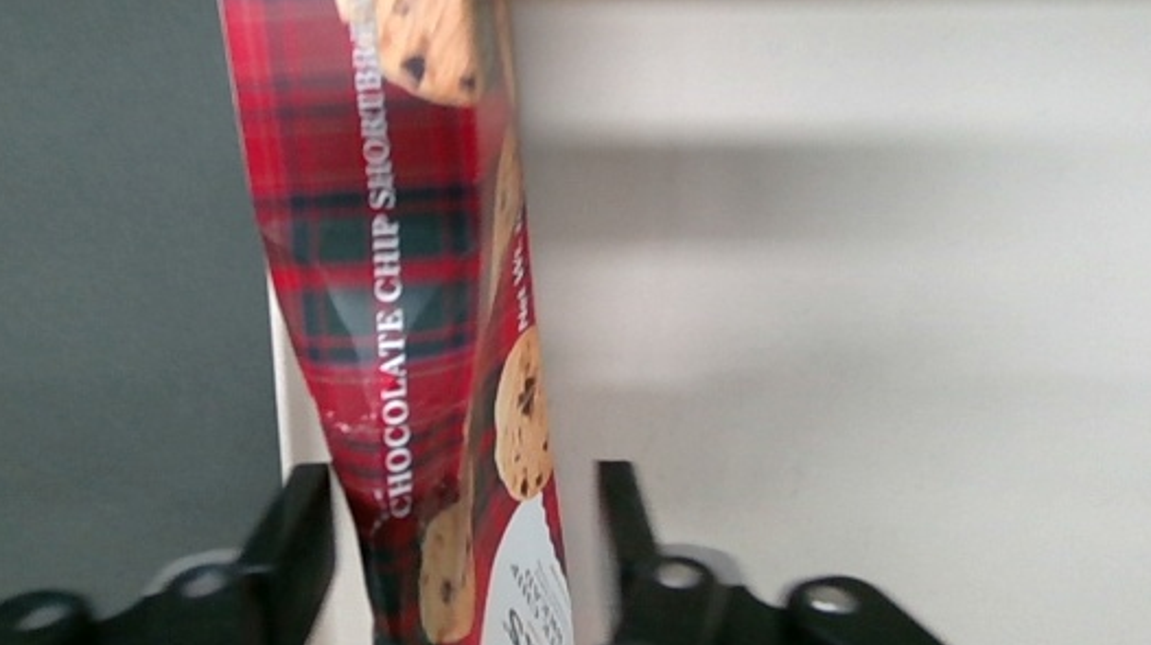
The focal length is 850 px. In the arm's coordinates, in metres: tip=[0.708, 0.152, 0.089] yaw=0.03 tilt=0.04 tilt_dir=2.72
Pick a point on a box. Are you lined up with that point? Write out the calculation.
Box: at (394, 276)
Where the gripper would land: (455, 490)
Error right in the image ~ -0.005 m
Error up in the image ~ 0.049 m
Image right, in the arm's axes = (cos(yaw), sin(yaw)) = (cos(0.03), sin(0.03)) = (1.000, 0.030)
Image up, in the arm's axes = (-sin(yaw), cos(yaw)) = (-0.030, 1.000)
Move = error right * image right + error up * image up = -0.005 * (1.000, 0.030) + 0.049 * (-0.030, 1.000) = (-0.006, 0.049) m
Goal = tip + move = (0.708, 0.152) + (-0.006, 0.049) = (0.702, 0.201) m
Length of the move = sqrt((-0.006)**2 + 0.049**2) = 0.049 m
Lined up (within 0.02 m)? 0.049 >= 0.02, so no
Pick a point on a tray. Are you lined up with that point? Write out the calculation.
Tray: at (863, 342)
Where the gripper would land: (455, 490)
Error right in the image ~ 0.103 m
Error up in the image ~ 0.008 m
Image right, in the arm's axes = (cos(yaw), sin(yaw)) = (cos(0.03), sin(0.03)) = (1.000, 0.030)
Image up, in the arm's axes = (-sin(yaw), cos(yaw)) = (-0.030, 1.000)
Move = error right * image right + error up * image up = 0.103 * (1.000, 0.030) + 0.008 * (-0.030, 1.000) = (0.103, 0.011) m
Goal = tip + move = (0.708, 0.152) + (0.103, 0.011) = (0.811, 0.163) m
Length of the move = sqrt(0.103**2 + 0.011**2) = 0.104 m
Lined up (within 0.02 m)? 0.104 >= 0.02, so no
